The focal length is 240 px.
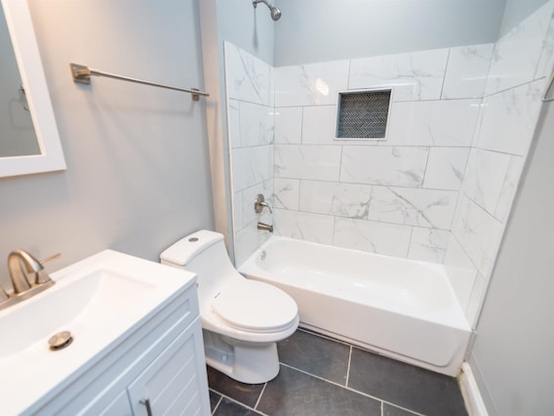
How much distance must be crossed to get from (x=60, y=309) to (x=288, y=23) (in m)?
2.21

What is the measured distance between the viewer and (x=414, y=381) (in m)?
1.45

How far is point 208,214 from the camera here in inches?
62.8

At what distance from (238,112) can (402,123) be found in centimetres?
117

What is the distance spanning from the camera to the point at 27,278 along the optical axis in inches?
28.0

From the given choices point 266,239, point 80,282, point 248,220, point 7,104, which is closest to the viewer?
point 7,104

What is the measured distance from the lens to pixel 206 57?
1.35 meters

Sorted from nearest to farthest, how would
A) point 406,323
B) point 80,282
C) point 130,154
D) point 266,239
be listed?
point 80,282
point 130,154
point 406,323
point 266,239

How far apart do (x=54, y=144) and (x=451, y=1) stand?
222 centimetres

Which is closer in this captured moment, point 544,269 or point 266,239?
point 544,269

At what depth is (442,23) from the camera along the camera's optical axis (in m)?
1.59

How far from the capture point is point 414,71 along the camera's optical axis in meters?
1.70

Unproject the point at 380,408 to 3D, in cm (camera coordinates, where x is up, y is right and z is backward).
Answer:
(-104, 54, -129)

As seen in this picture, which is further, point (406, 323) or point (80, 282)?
point (406, 323)

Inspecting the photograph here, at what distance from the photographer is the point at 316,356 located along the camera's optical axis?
1585 millimetres

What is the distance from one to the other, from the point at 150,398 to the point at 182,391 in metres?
0.17

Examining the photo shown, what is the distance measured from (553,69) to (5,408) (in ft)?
6.14

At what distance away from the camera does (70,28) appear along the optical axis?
0.79 m

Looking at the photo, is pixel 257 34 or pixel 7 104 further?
pixel 257 34

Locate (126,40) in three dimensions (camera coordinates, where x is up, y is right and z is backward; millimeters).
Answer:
(687, -622, -973)

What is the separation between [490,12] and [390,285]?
1920 mm

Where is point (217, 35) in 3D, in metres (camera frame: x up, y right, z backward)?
(0.93, -0.32, -1.30)

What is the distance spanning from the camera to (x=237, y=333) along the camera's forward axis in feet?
3.95
